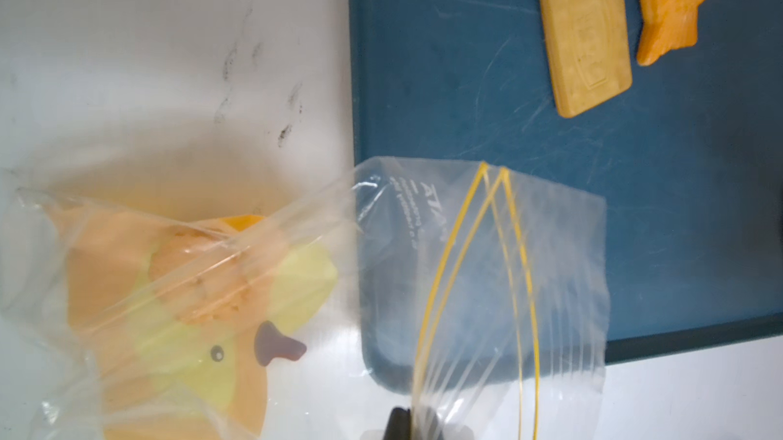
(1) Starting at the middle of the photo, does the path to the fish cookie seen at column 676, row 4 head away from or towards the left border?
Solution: away from
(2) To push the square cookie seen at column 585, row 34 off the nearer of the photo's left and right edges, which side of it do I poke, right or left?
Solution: left
